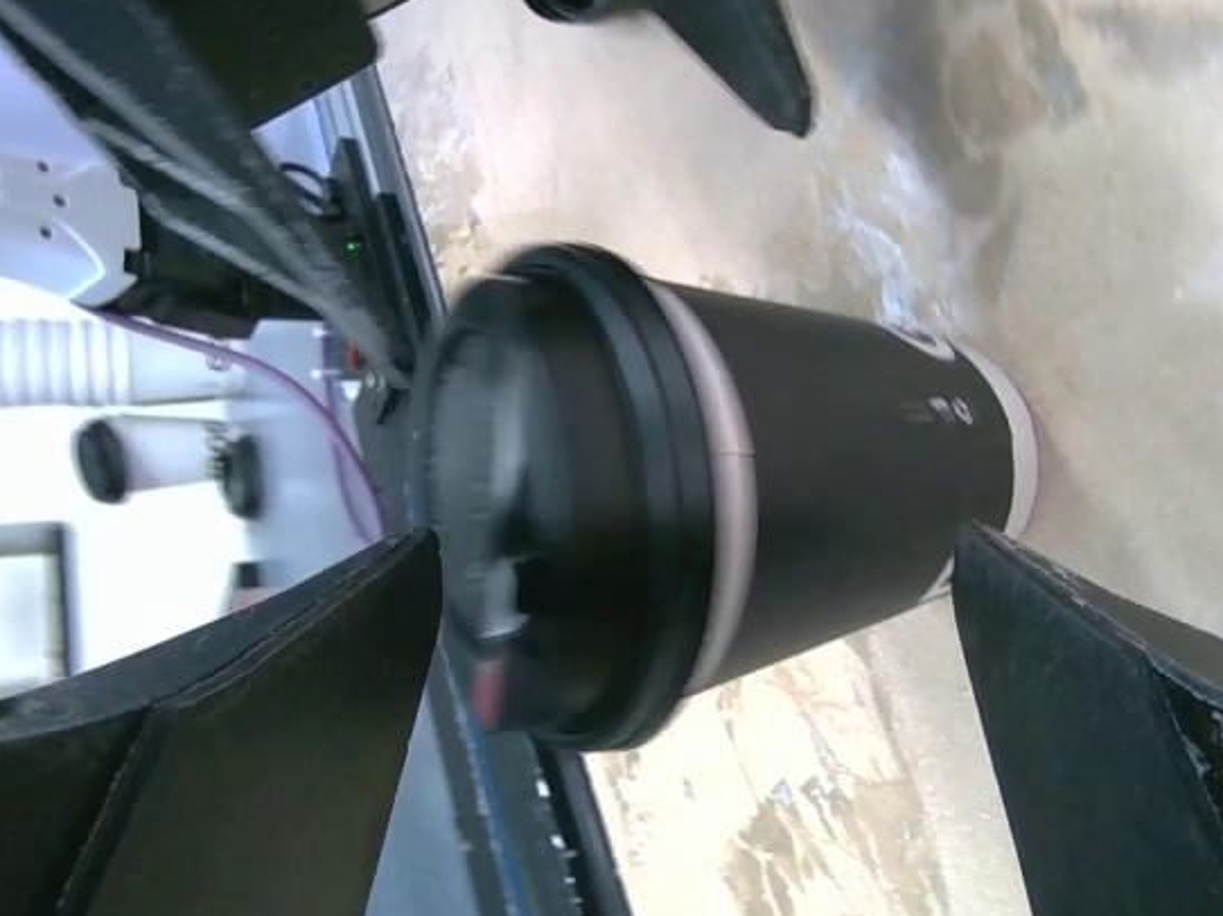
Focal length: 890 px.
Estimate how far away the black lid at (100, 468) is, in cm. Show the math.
Real size ≈ 8.2 cm
Edge pixels: (95, 420), (105, 501)
Size in pixels = √((105 - 95)² + (501 - 420)²) = 82 px
Distance = focal length × real size / size in pixels = 890 × 8.2 / 82 = 89.0 cm
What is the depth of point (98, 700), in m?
0.075
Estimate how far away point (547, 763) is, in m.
0.412
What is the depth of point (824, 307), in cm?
25.3
